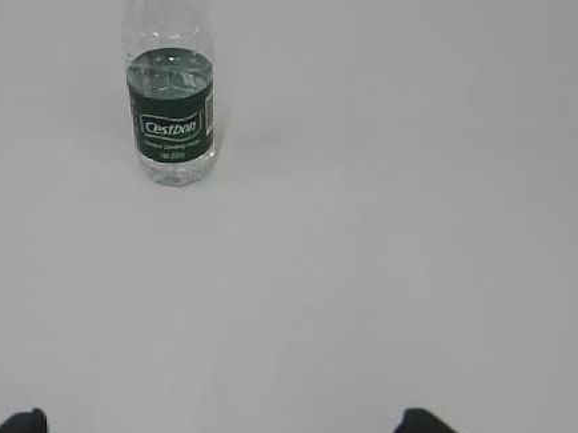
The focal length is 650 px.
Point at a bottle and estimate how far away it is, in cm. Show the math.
Pixel: (169, 101)
Edges: (128, 94), (214, 89)
Apparent span = √((214 - 128)² + (94 - 89)²) = 86 px
Actual span ≈ 5.7 cm
Distance = focal length × actual span / apparent span = 650 × 5.7 / 86 = 43.1 cm
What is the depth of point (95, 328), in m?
0.41
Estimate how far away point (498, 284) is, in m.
0.42
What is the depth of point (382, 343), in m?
0.40
